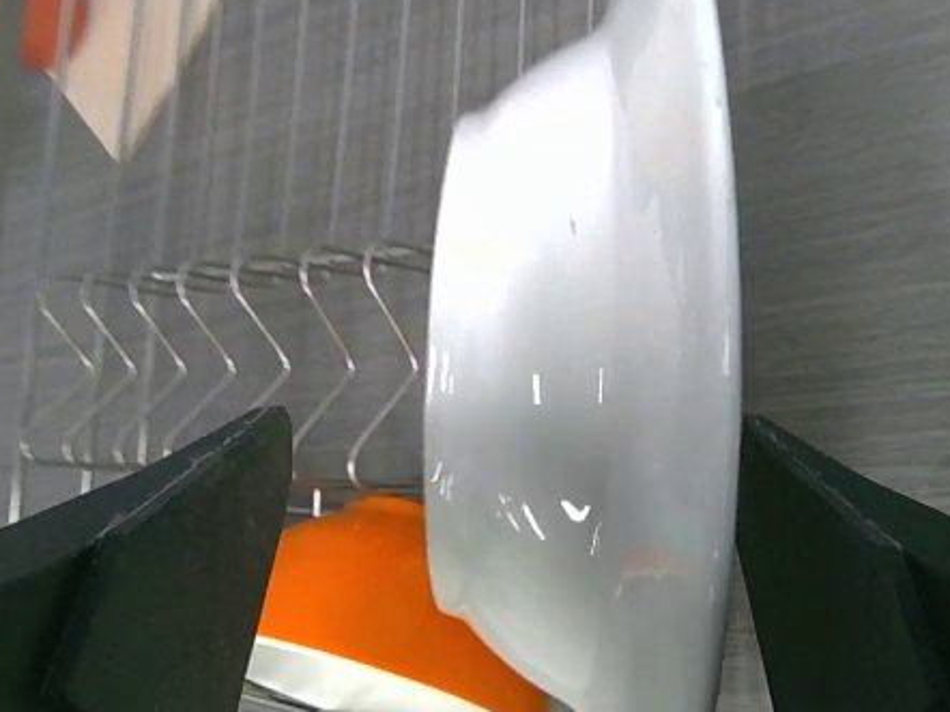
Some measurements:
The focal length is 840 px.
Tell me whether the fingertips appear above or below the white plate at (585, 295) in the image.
Below.

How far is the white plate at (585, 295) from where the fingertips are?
~3.4 centimeters.

